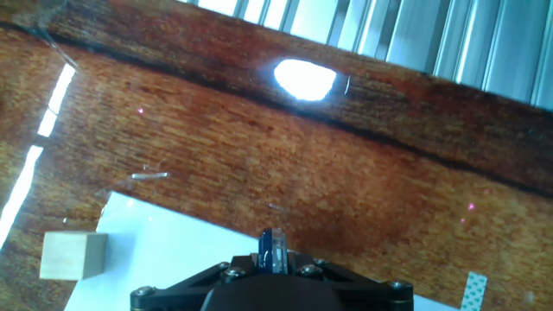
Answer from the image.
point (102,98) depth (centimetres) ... 31.1
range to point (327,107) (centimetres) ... 30.6
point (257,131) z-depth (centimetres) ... 30.4
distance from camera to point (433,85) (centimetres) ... 30.6
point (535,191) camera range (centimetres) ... 29.2
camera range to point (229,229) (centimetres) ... 29.4
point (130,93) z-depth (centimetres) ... 31.1
